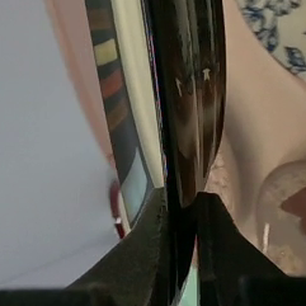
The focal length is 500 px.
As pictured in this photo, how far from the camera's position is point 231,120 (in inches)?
19.91

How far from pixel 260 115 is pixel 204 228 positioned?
36.1 centimetres

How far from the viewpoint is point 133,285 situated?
0.267ft

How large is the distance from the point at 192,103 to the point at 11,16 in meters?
0.428

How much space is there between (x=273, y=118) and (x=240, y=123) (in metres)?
0.056

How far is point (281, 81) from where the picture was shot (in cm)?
41.5

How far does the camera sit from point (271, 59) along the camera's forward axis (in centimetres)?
41.6

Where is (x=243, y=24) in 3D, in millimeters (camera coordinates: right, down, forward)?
(81, -115, 436)

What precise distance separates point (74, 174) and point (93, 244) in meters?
0.320

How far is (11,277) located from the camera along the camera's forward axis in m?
1.057

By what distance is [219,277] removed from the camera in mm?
84

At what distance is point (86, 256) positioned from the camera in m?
1.091

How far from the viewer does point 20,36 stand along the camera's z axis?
1.750ft

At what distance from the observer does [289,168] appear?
0.434 m

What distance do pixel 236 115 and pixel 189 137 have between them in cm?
37.5

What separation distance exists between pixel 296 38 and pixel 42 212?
2.097 feet

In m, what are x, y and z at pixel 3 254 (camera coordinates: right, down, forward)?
(-0.278, 0.188, 0.963)

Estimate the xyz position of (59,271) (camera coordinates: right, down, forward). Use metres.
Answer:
(-0.193, 0.244, 1.068)
